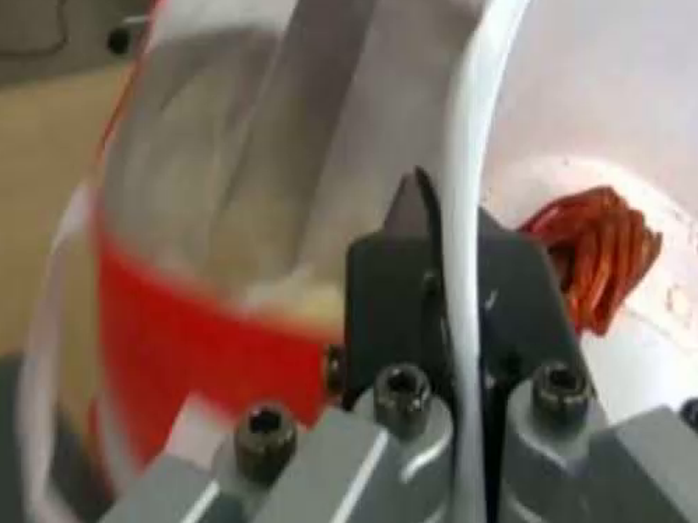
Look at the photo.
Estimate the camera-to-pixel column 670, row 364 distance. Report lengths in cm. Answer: approx. 21.3 centimeters
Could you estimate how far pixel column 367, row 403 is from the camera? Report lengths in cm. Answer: approx. 10.1 centimeters
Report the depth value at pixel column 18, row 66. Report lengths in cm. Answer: approx. 212.9 centimeters
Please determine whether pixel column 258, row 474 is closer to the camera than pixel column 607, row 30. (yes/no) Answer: yes
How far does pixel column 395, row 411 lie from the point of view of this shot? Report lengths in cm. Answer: approx. 9.7 centimeters
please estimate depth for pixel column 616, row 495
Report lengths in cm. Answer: approx. 8.5 centimeters
